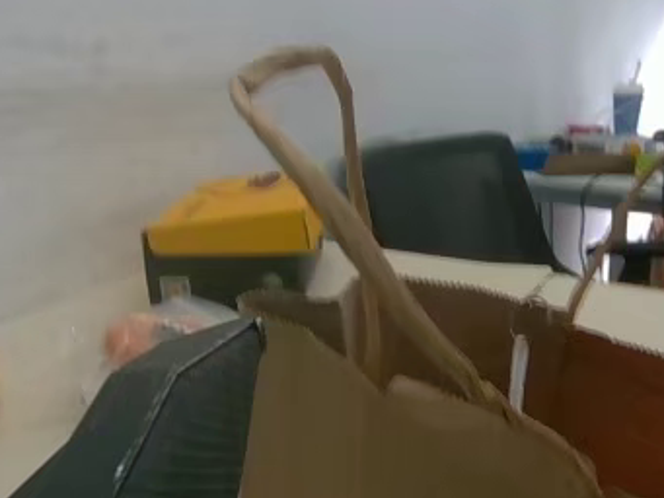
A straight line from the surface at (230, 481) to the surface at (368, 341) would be 0.13 metres long.
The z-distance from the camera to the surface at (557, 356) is 0.28 metres.
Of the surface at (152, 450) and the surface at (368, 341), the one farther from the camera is the surface at (368, 341).
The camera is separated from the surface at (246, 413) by 0.09 metres.
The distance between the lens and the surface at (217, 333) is 0.09 metres.
